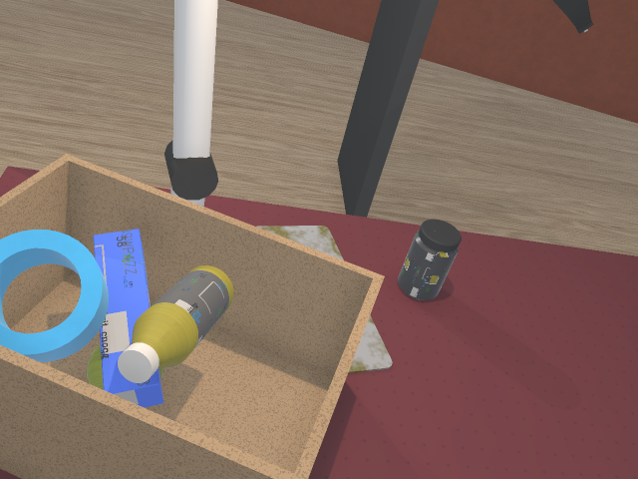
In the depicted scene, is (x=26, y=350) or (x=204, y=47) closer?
(x=26, y=350)

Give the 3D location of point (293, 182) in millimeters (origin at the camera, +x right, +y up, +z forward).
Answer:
(-92, 208, 2176)

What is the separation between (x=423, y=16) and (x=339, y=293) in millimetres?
1160

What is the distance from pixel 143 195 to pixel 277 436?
0.982 feet

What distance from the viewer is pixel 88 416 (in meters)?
0.457

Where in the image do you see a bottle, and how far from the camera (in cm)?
[176,323], 51.5 cm

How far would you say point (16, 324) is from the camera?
0.681m

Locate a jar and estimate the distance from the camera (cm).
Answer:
(429, 259), 82.5 cm

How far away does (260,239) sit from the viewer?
0.637 meters

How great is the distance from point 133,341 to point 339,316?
23.9cm

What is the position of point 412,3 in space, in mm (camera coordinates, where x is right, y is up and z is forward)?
(253, 639, 1625)

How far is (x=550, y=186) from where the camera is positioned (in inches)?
102.20

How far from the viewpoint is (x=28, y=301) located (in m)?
0.689

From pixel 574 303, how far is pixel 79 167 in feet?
2.471

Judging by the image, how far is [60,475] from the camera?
525mm

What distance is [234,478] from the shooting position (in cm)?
43.9

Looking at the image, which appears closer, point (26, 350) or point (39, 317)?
point (26, 350)

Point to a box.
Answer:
[124, 311]

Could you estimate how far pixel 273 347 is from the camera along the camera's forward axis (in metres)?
0.723
